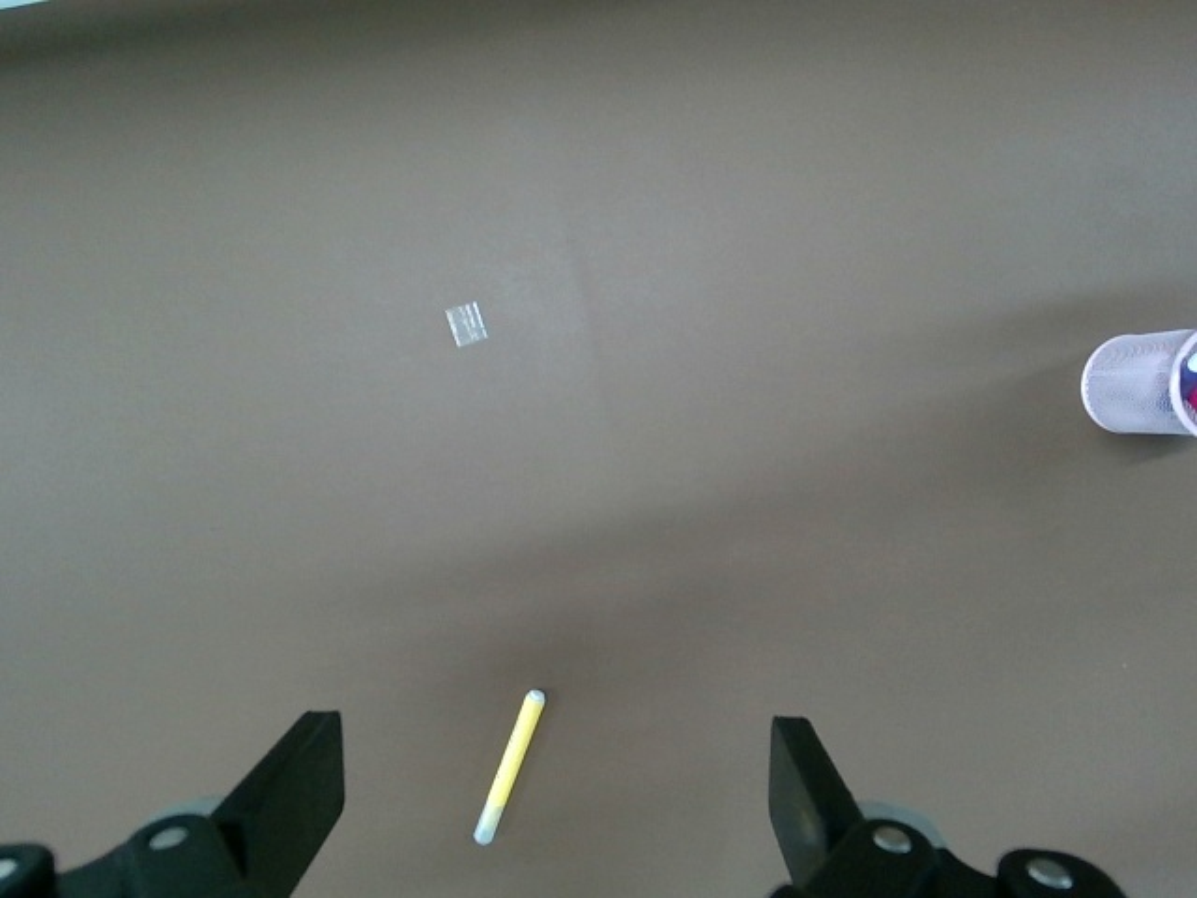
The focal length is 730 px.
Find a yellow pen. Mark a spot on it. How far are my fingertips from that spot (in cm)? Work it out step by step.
Where the fingertips would meet: pixel (558, 731), depth ~ 16.4 cm
Yellow pen: pixel (509, 767), depth ~ 57.9 cm
Ahead = object depth - fingertip depth = 57.9 - 16.4 = 41.5 cm
Right of the fingertips ~ -6.6 cm
Down from the fingertips ~ 18.7 cm
Total distance = sqrt(ahead**2 + right**2 + down**2) = sqrt(41.5**2 + (-6.6)**2 + 18.7**2) = 46.0 cm
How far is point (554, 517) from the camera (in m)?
0.572
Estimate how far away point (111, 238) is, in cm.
53.3
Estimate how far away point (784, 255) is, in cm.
56.5
